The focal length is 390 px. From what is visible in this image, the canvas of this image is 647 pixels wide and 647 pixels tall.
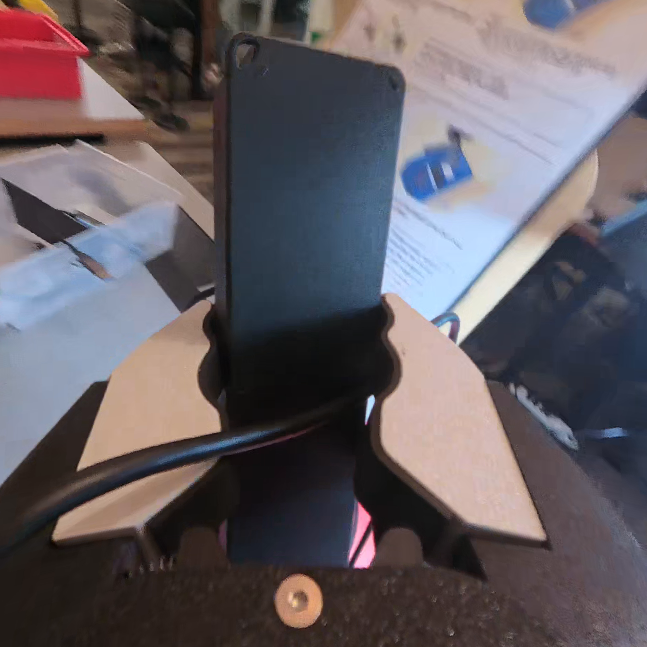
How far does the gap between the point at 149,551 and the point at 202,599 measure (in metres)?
0.02

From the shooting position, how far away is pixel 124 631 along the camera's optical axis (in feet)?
0.15

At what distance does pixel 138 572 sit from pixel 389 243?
36.2 cm

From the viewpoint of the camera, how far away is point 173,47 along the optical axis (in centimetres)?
327.0

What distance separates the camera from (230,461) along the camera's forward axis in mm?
72

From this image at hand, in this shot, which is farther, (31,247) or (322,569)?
(31,247)

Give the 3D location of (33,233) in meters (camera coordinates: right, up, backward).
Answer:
(-0.454, 0.139, -0.578)

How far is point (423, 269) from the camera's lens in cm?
36.8

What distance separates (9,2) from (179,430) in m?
1.49

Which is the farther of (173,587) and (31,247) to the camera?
(31,247)

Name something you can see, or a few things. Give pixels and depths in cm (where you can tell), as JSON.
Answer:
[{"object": "clear plastic bin", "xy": [3, 237]}, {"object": "black cord", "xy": [137, 462]}, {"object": "flat black hub", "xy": [308, 187], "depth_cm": 9.5}]

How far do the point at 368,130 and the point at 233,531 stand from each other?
0.12 m

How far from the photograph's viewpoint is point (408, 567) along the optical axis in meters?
0.05

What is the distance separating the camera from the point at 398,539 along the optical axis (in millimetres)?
60

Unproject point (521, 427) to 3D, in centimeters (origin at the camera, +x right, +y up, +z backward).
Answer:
(4.0, -2.2, -8.2)

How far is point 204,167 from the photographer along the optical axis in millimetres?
2460

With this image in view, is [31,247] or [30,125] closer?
[31,247]

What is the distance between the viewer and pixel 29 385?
41.0 cm
